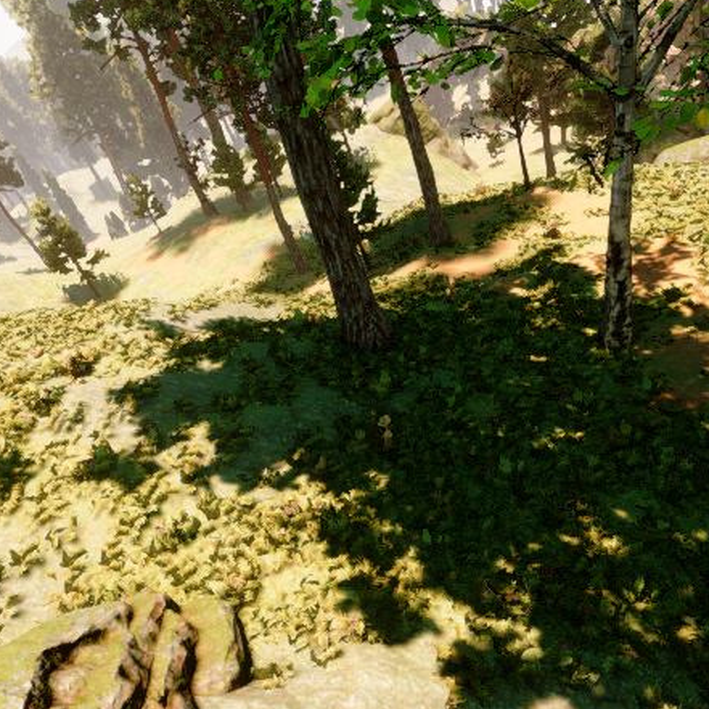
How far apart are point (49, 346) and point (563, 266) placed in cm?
1447

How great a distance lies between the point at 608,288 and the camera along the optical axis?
1152cm

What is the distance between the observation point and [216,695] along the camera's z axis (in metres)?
5.14

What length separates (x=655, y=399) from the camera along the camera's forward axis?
10478mm

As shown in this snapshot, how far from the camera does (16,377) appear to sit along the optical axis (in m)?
11.4

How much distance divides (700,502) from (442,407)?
4.58 meters

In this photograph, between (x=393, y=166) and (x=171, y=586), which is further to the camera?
(x=393, y=166)

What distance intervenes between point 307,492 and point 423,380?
4287 mm

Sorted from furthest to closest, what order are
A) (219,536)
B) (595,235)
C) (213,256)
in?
1. (213,256)
2. (595,235)
3. (219,536)

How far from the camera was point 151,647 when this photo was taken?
530cm

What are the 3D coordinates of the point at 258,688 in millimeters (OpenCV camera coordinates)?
(-1097, 3820, 5390)

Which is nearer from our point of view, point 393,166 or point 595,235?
point 595,235

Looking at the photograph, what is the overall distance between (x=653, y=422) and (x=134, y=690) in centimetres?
940

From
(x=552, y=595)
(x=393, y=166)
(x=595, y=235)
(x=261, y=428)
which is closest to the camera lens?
(x=552, y=595)

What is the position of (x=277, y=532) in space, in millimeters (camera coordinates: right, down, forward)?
(-1205, 2778, 7622)

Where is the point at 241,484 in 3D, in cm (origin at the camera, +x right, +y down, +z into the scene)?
(-202, 233, 879)

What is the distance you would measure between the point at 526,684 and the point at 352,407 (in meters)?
6.27

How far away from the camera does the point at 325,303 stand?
58.1ft

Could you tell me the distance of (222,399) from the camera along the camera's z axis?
10601 millimetres

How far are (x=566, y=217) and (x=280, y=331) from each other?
1297 cm

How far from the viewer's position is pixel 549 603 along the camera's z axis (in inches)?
255

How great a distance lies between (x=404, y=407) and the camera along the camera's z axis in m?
11.2

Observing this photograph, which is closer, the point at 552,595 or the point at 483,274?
the point at 552,595
